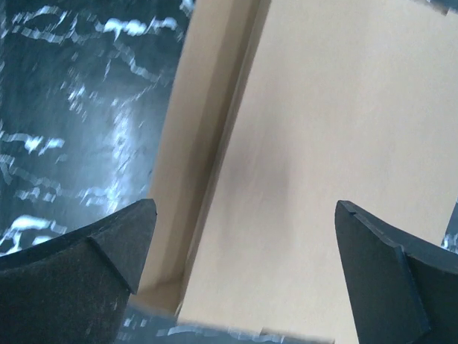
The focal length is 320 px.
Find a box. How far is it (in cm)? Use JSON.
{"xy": [336, 78], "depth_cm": 21.5}
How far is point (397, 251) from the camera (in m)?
0.085
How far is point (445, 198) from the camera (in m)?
0.243
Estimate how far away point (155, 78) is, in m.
0.255
